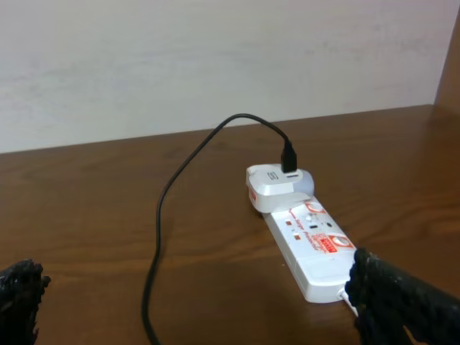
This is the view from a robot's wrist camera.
Need the white adapter at column 316, row 247's length. In m, please. 0.155 m
For a two-finger grasp, how wide is the white adapter at column 316, row 247? In m, please. 0.063 m
I'd like the distance from the camera to the white adapter at column 316, row 247. In m, please. 0.291 m
